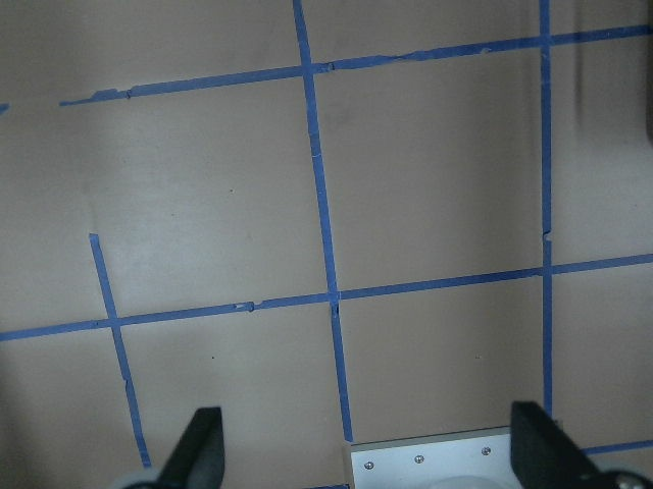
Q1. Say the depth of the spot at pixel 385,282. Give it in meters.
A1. About 0.527 meters.

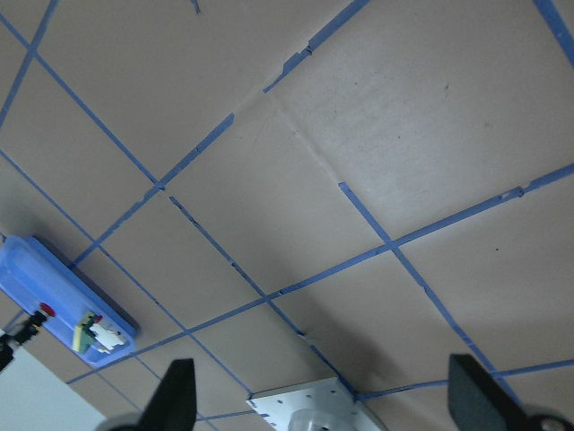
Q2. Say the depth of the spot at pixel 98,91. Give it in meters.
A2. About 0.548 meters.

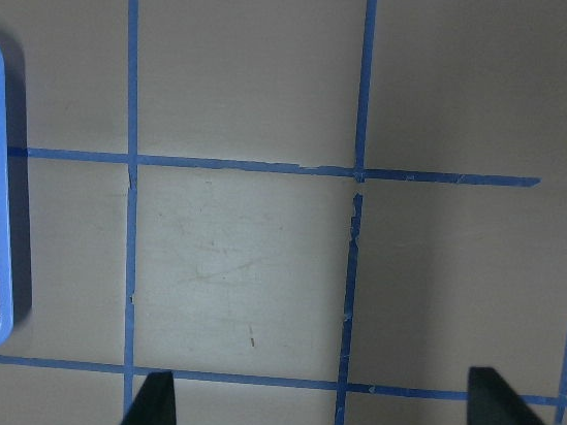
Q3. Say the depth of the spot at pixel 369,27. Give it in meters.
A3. About 0.480 meters.

